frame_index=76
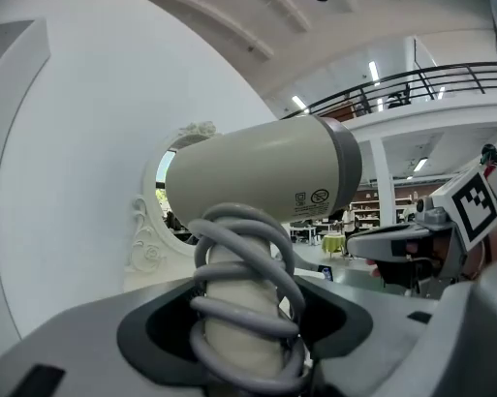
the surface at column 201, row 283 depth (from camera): 3.2 in.
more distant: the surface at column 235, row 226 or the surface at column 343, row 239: The surface at column 343, row 239.
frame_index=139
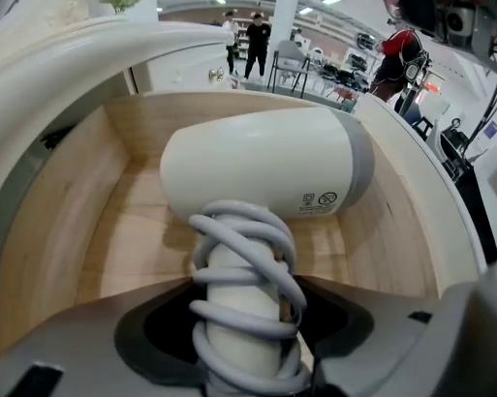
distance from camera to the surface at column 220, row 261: 2.7 in.
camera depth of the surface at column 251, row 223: 2.8 in.
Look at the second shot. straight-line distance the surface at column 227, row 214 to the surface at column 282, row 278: 1.7 in.
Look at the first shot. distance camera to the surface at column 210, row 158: 3.9 in.
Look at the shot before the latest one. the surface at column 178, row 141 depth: 25.7 in.
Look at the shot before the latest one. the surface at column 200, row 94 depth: 30.6 in.
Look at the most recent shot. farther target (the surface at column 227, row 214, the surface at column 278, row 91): The surface at column 278, row 91.
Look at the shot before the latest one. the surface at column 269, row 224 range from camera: 3.5 in.
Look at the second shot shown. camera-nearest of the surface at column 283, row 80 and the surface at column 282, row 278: The surface at column 282, row 278.
